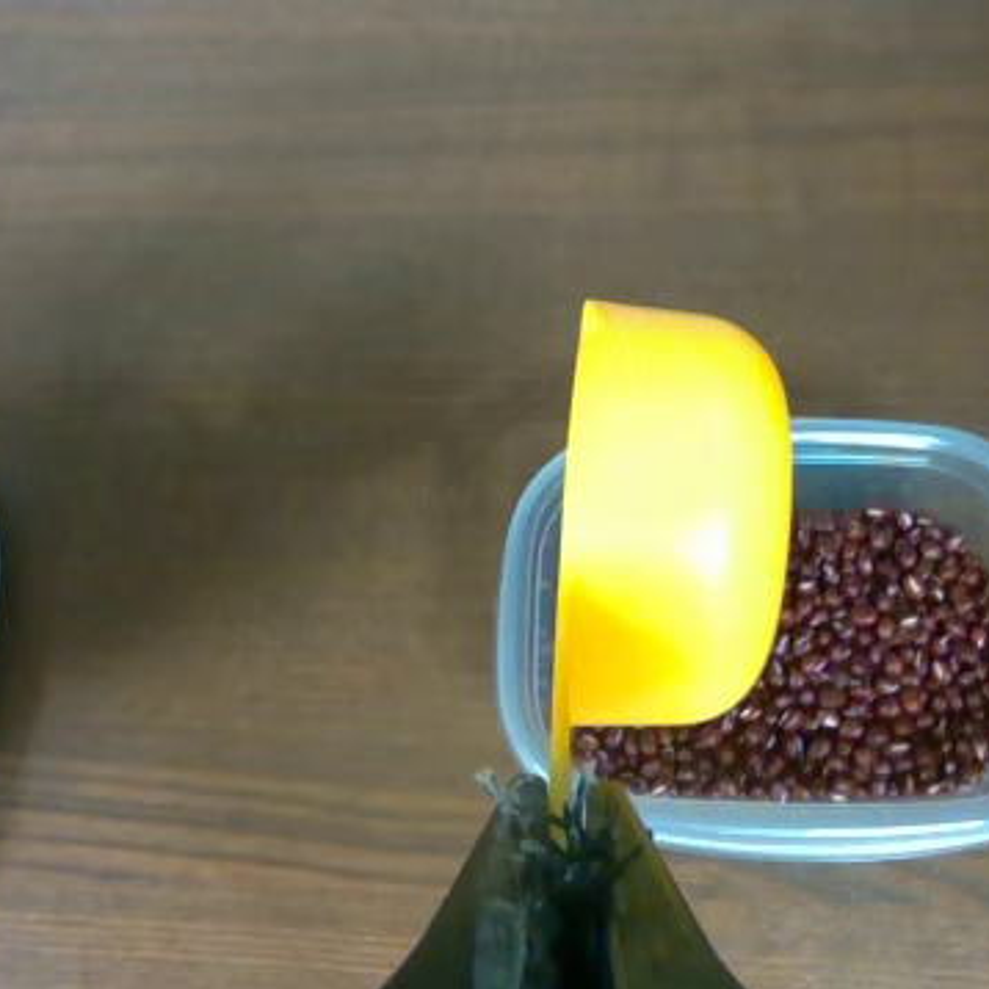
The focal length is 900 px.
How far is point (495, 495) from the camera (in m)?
0.346
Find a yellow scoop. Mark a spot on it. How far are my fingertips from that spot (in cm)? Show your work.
Where the fingertips would meet: at (575, 825), depth ≈ 9.5 cm
Yellow scoop: at (680, 451), depth ≈ 11.0 cm
Forward = object depth − fingertip depth = 11.0 − 9.5 = 1.5 cm
Right of the fingertips ≈ 1.3 cm
Down from the fingertips ≈ -4.0 cm
Straight-line distance = √(forward² + right² + down²) = √(1.5² + 1.3² + (-4.0)²) = 4.5 cm
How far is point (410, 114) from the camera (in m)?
0.426
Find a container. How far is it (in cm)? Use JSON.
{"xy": [896, 465], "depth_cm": 26.9}
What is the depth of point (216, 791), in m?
0.308
